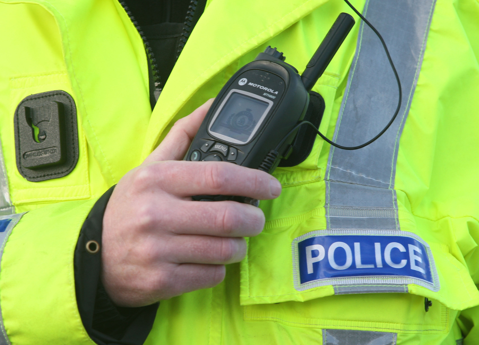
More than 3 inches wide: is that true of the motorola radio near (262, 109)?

No.

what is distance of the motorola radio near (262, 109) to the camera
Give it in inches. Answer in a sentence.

Looking through the camera, the motorola radio near (262, 109) is about 12.9 inches away.

